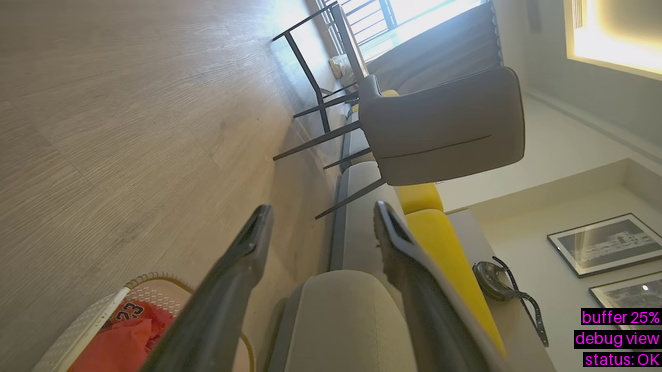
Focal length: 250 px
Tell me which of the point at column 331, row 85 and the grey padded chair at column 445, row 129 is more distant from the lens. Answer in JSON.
{"answer": "point at column 331, row 85"}

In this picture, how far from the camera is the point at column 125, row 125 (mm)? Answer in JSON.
{"answer_mm": 562}

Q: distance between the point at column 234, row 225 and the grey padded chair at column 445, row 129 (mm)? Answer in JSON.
{"answer_mm": 799}

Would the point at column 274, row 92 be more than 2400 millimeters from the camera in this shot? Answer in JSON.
{"answer": false}

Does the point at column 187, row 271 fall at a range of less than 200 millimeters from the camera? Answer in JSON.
{"answer": false}

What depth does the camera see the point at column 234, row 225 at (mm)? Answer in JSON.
{"answer_mm": 755}

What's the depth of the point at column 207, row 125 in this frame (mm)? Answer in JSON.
{"answer_mm": 815}

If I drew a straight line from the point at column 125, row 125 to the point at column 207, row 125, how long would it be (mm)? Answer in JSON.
{"answer_mm": 268}

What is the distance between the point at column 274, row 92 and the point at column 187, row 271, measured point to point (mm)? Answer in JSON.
{"answer_mm": 1081}

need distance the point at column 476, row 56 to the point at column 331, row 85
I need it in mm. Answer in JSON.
{"answer_mm": 1958}

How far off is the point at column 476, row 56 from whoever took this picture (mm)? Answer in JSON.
{"answer_mm": 3145}

